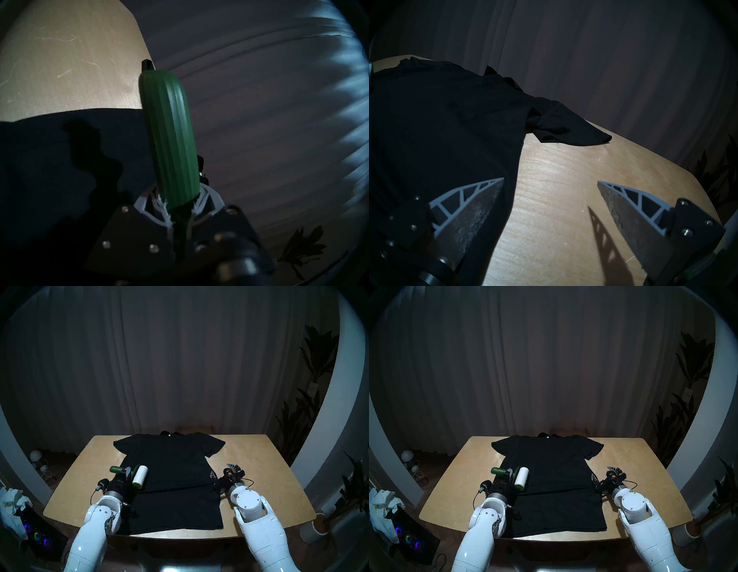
Q1. Estimate how far from the lens point (253, 191) is. In inches, please. Just the number.
A1. 43.1

Q2. Depth of the ribbed green handle at (169, 139) from the viewer, in inches? Just the number.
A2. 3.2

Q3. Of point (301, 106) and point (279, 245), which one is farther from the camera?
A3. point (279, 245)

Q4. please estimate depth for point (246, 87)
In inches, please. Just the number.
A4. 36.0

Q5. Can you tell how far point (320, 162) is from the camera, in inches? Just the number.
A5. 37.5

Q6. Along the optical axis, what's the offset from point (242, 226) to point (198, 187), in inches? Just the number.
A6. 1.3

